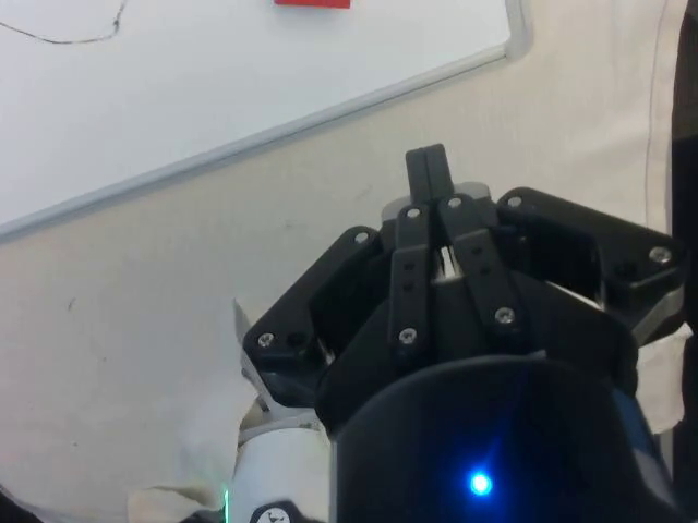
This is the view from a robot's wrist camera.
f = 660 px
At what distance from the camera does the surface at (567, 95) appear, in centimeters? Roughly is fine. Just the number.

54

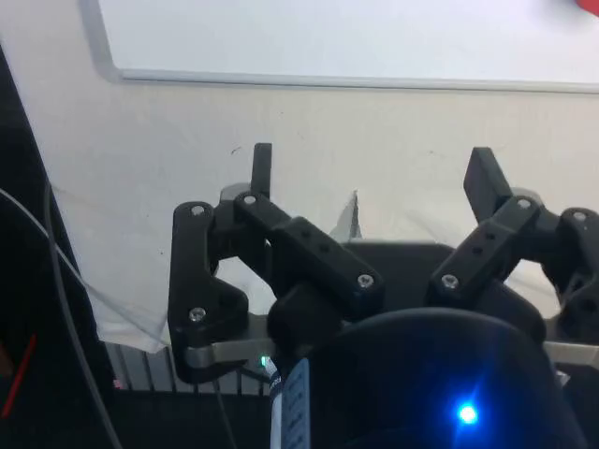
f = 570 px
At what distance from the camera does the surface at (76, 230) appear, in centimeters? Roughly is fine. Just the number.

75

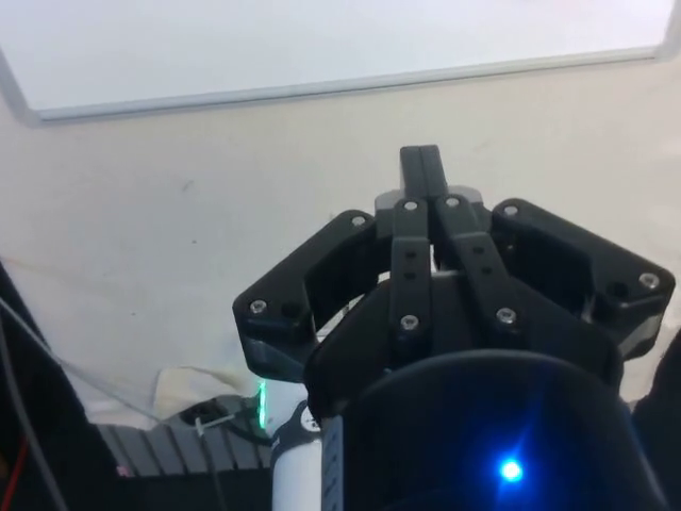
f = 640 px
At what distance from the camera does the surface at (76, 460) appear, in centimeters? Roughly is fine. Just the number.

109

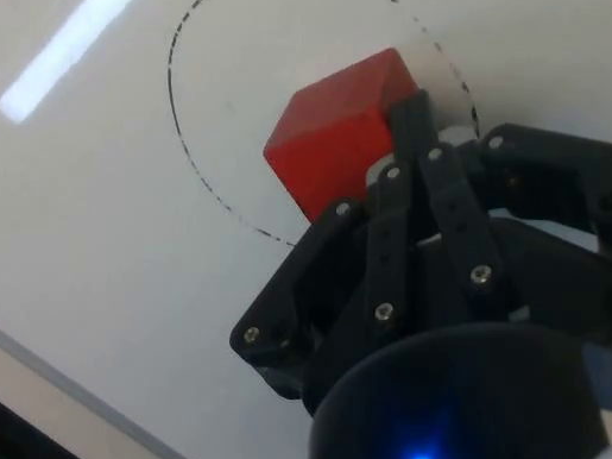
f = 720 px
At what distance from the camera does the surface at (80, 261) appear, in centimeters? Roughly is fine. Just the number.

41

